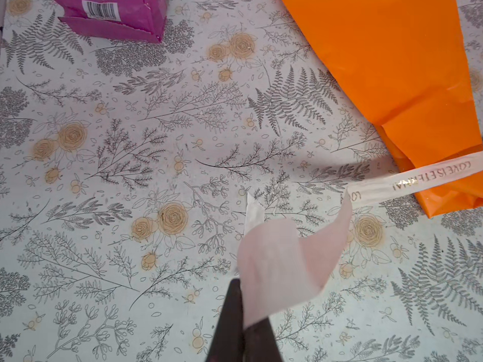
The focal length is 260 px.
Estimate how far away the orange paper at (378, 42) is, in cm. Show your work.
True size: about 21.7 cm
Opposite edges: (318, 56), (460, 24)
Size in pixels = sqrt((460 - 318)^2 + (56 - 24)^2) = 146 px
Depth = focal length * true size / size in pixels = 260 * 21.7 / 146 = 38.6 cm
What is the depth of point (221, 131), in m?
0.370
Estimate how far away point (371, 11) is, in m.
0.399
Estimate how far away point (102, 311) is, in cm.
30.9
